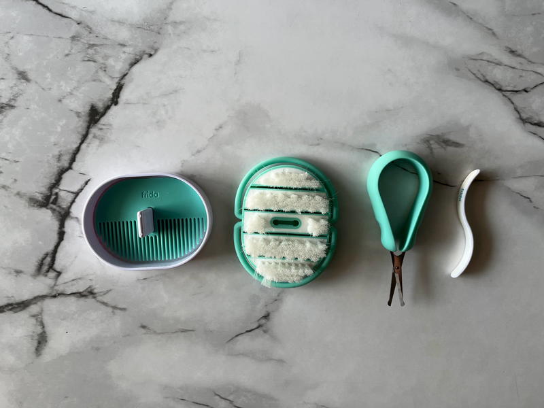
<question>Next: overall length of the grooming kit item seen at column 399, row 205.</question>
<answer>~0.099 metres</answer>
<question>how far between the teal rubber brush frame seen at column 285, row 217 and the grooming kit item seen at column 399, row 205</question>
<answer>~0.076 metres</answer>
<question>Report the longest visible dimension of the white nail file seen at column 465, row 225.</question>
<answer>~0.068 metres</answer>
